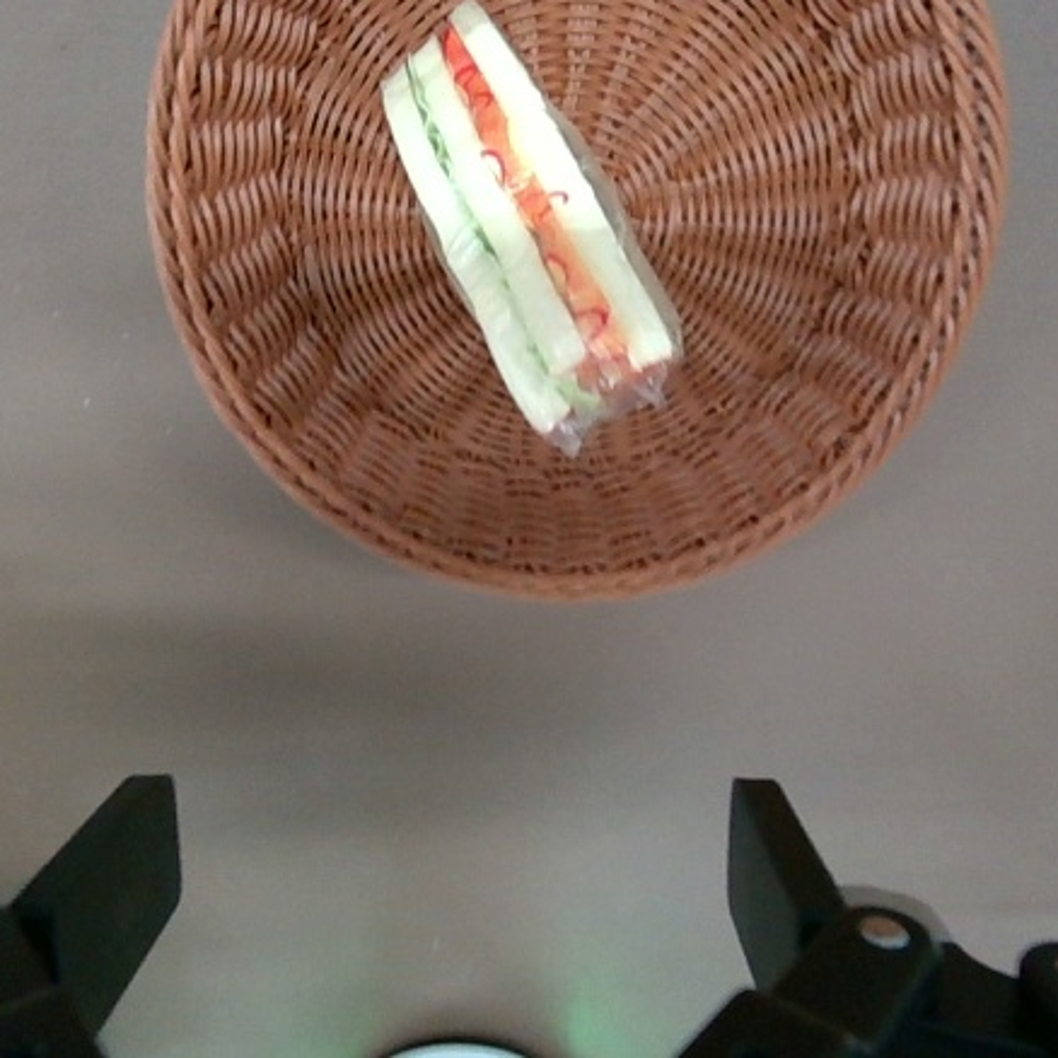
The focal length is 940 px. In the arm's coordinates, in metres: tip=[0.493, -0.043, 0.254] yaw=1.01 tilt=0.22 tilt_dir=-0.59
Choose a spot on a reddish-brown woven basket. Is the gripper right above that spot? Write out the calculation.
Reddish-brown woven basket: pixel (774, 68)
Where the gripper would land: (500, 397)
Gap right in the image ≈ 0.102 m
Gap up in the image ≈ 0.123 m
Image right, in the arm's axes = (cos(yaw), sin(yaw)) = (cos(1.01), sin(1.01)) = (0.532, 0.847)
Image up, in the arm's axes = (-sin(yaw), cos(yaw)) = (-0.847, 0.532)
Move = gap right · image right + gap up · image up = 0.102 · (0.532, 0.847) + 0.123 · (-0.847, 0.532) = (-0.050, 0.152) m
Target = tip + move = (0.493, -0.043) + (-0.050, 0.152) = (0.443, 0.109) m
Distance to move = √((-0.050)² + 0.152²) = 0.160 m
Lined up (within 0.02 m)? 0.160 ≥ 0.02, so no
